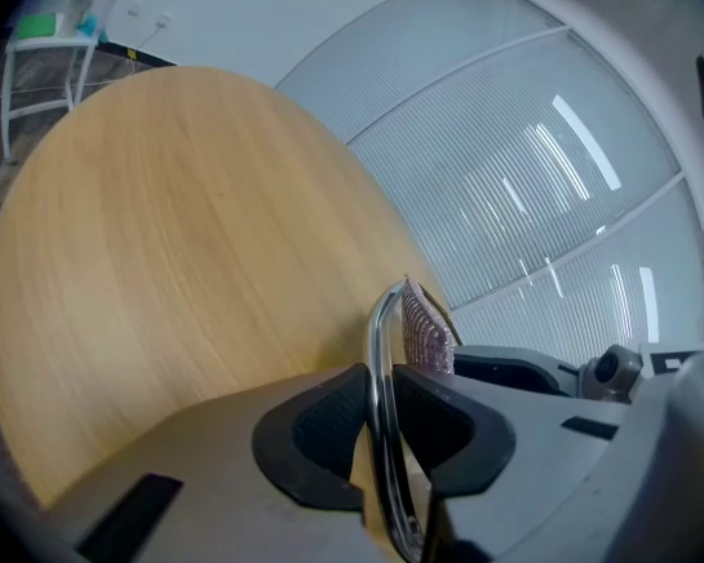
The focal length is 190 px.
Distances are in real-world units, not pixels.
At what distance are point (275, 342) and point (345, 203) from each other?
0.30m

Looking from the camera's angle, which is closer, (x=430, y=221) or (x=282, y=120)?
(x=282, y=120)

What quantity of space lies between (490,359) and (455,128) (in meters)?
1.03

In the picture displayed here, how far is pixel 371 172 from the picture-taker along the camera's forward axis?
919 millimetres

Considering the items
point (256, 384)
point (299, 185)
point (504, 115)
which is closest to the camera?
point (256, 384)

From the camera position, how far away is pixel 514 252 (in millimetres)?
660

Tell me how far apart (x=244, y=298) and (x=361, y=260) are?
198mm

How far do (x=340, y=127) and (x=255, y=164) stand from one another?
42.75 inches

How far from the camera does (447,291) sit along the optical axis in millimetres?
829

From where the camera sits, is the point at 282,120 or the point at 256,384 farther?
the point at 282,120

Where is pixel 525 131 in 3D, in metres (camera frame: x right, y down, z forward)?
(0.753, -0.674, 0.528)

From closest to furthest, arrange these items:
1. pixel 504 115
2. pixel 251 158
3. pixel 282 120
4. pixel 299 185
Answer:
pixel 251 158 → pixel 299 185 → pixel 282 120 → pixel 504 115

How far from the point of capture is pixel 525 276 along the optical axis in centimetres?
65.0

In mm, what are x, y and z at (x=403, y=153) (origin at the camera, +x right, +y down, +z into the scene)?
(242, -632, 824)

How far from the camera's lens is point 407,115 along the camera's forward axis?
77.6 cm

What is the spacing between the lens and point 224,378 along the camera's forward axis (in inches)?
3.78

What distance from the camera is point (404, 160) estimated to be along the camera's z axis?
0.83 meters

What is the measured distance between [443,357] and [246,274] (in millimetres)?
148

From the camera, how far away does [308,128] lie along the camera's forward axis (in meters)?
0.39

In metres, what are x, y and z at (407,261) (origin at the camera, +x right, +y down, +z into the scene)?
(0.156, -0.056, 0.530)

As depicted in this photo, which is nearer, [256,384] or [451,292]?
[256,384]

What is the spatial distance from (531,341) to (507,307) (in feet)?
0.70

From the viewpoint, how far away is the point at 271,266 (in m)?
0.16
